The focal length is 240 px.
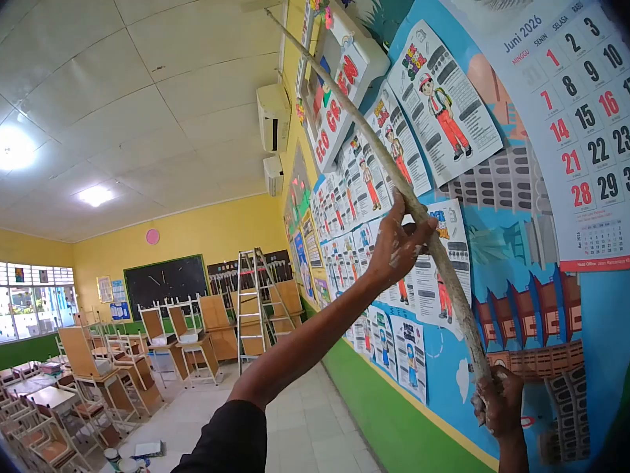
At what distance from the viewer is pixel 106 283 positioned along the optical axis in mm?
5532

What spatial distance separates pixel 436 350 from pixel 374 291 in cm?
39.4

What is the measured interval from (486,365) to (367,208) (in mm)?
634

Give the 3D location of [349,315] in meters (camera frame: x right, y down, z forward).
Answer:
(0.050, 0.111, 0.326)

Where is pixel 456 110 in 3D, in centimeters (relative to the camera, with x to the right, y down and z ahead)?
(24.3, -21.0, 31.7)

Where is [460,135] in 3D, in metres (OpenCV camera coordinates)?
(0.252, -0.169, 0.333)

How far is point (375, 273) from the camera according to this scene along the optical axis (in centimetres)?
31.5

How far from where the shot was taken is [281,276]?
5.454 metres

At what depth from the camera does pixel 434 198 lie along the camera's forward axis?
47.6 cm

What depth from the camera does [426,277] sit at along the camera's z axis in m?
0.544

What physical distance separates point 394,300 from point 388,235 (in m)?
0.515

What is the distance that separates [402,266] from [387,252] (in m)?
0.028

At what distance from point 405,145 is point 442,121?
0.500 feet

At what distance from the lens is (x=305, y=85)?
3.789 feet

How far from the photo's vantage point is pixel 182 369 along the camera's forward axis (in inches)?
143.89

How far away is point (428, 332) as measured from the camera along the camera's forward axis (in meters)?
0.572

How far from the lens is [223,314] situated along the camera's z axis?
15.808 ft

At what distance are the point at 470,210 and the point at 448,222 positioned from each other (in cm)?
7.5
